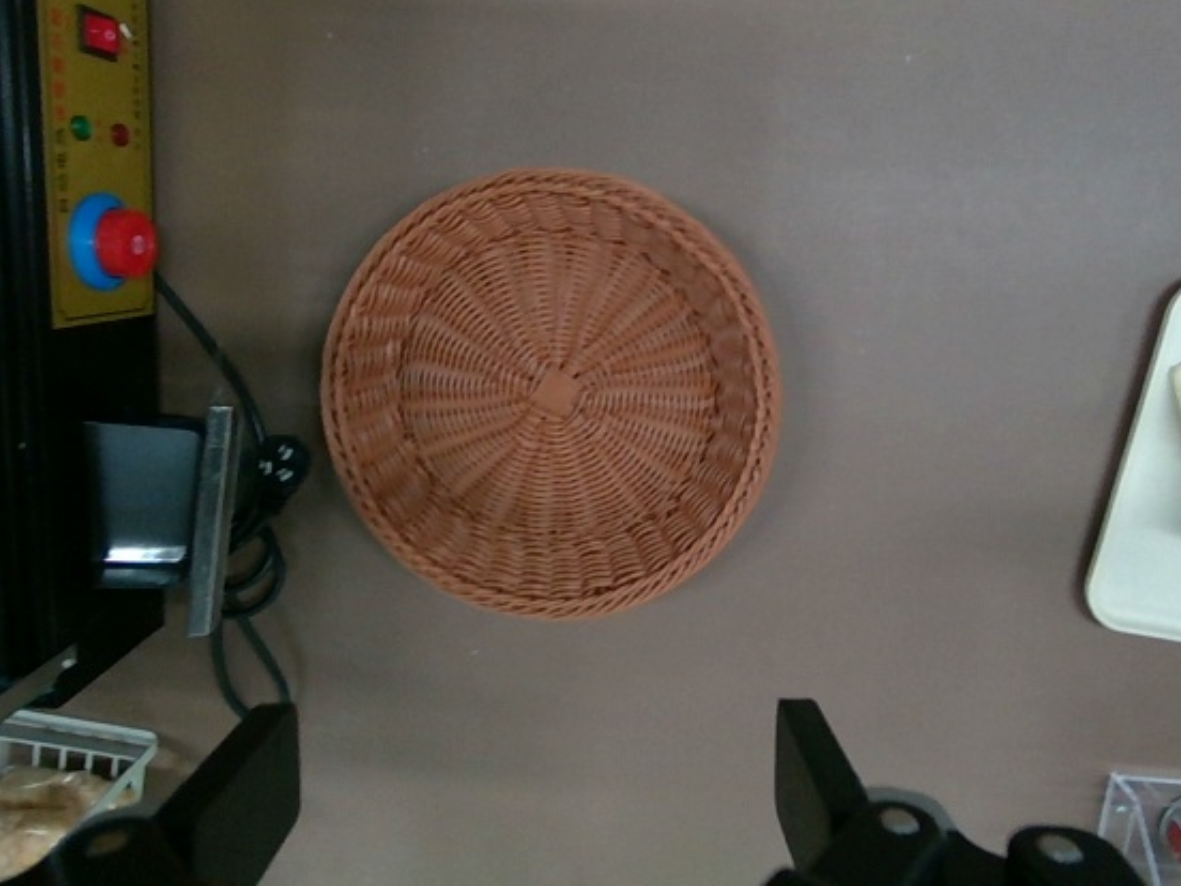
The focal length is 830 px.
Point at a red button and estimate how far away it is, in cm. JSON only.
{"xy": [127, 242], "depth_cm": 48.5}
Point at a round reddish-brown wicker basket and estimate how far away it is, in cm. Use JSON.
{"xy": [550, 392], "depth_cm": 55.8}
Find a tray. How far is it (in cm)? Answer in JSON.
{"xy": [1158, 581], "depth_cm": 59.8}
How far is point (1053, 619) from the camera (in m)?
0.605
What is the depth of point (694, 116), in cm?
54.7
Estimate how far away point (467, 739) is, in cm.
61.7
